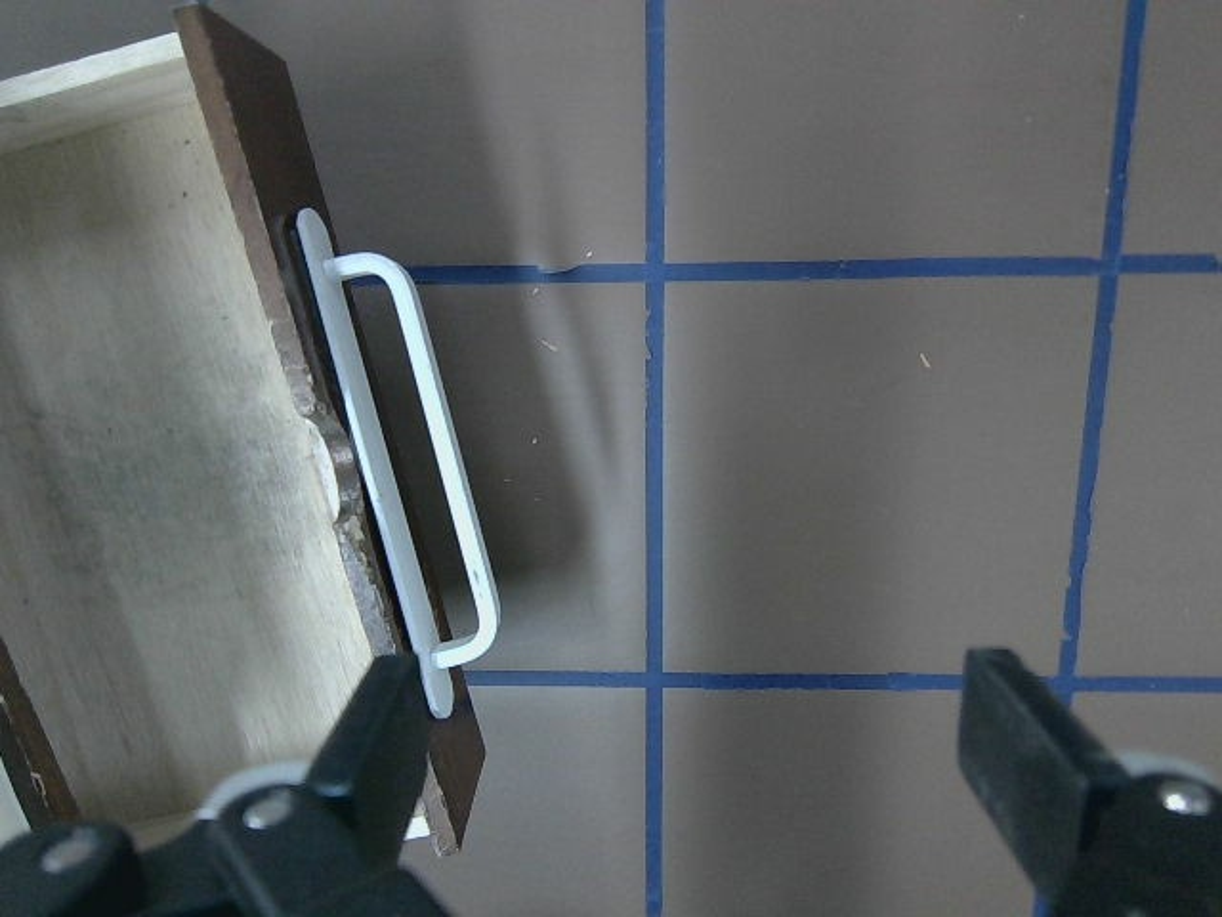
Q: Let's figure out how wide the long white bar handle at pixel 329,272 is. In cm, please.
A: 3.7
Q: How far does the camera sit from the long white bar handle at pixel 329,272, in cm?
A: 33.5
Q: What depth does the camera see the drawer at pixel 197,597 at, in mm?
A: 401
